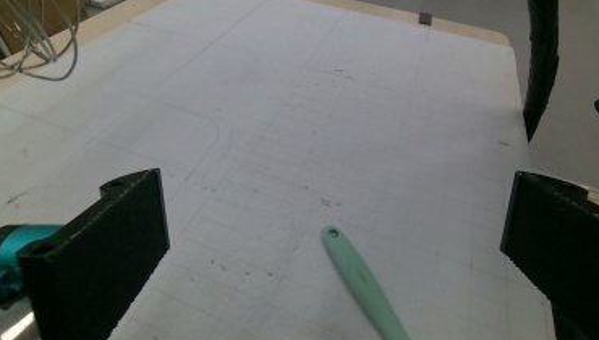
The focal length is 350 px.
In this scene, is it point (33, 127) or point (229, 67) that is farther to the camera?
point (229, 67)

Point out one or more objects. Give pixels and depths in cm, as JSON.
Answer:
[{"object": "spatula", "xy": [369, 290], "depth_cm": 22.5}]

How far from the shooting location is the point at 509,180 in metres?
0.310

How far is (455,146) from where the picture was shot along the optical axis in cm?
33.8

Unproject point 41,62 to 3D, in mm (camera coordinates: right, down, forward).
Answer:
(-296, -123, 398)

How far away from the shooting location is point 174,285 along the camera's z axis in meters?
0.224

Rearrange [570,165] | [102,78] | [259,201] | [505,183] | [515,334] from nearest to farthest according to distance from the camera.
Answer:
[515,334]
[259,201]
[505,183]
[102,78]
[570,165]

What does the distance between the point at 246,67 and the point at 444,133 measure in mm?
231

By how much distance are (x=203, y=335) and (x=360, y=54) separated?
372 mm

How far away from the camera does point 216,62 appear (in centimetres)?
41.3

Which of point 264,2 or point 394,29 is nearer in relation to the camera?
point 394,29

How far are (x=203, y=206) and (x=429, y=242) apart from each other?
17.2 centimetres

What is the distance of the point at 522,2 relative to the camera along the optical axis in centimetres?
238.9

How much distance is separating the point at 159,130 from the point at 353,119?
18.7cm

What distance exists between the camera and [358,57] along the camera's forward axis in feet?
1.460

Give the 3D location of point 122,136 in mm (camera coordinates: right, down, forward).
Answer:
(-159, -30, 314)

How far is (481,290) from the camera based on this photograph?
9.32 inches

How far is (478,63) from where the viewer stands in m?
0.457
